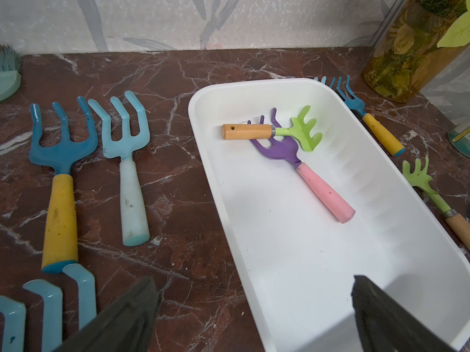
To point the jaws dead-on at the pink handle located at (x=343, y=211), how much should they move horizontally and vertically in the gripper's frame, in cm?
Right: 12.6 centimeters / down: 8.0 centimeters.
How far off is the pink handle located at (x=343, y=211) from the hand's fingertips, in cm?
22.0 centimeters.
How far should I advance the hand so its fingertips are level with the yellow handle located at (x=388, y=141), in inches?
12.5 inches.
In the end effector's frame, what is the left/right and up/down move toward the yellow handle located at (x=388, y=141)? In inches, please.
Right: 10.6 inches / down: 1.3 inches.
